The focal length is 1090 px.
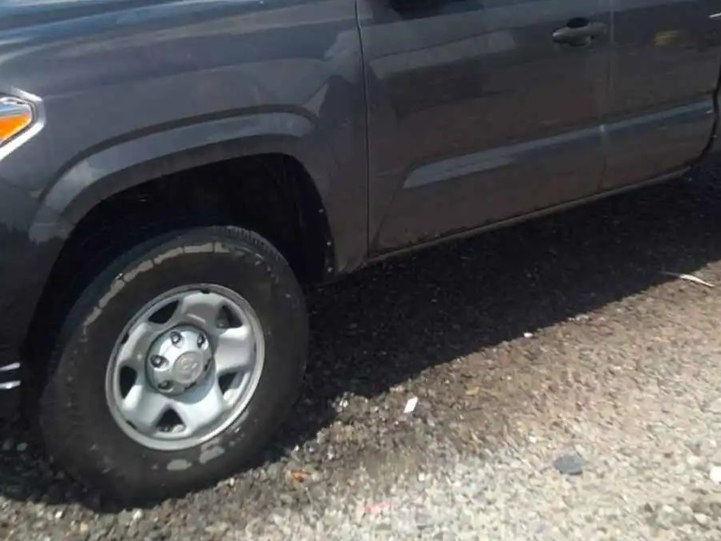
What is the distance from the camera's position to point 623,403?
13.1 feet

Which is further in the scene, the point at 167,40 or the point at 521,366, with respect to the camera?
the point at 521,366

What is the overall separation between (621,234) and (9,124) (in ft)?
12.3

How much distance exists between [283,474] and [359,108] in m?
1.17

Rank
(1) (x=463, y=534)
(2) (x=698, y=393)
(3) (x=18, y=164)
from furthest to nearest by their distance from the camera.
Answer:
(2) (x=698, y=393) > (1) (x=463, y=534) > (3) (x=18, y=164)

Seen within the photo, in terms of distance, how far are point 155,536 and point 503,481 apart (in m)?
1.08

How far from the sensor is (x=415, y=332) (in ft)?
14.7

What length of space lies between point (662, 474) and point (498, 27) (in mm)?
1561

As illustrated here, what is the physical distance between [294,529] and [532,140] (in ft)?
5.41

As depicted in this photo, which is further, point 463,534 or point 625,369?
point 625,369

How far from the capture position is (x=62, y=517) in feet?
10.5

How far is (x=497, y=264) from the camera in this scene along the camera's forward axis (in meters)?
5.22

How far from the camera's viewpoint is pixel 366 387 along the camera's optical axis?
404 centimetres

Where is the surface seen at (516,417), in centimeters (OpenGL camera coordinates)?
(54, -50, -387)

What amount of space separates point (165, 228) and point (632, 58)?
2.09 metres

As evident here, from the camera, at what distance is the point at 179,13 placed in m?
3.13

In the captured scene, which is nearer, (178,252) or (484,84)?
(178,252)

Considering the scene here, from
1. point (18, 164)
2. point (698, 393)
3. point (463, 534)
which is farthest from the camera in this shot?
point (698, 393)

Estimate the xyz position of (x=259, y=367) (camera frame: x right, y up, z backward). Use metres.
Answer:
(-0.31, -0.29, -3.36)

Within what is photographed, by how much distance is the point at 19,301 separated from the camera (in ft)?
9.18

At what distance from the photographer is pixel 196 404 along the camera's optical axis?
329 centimetres

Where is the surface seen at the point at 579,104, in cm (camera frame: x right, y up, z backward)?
(82, 62, -409)

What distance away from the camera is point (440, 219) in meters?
3.77
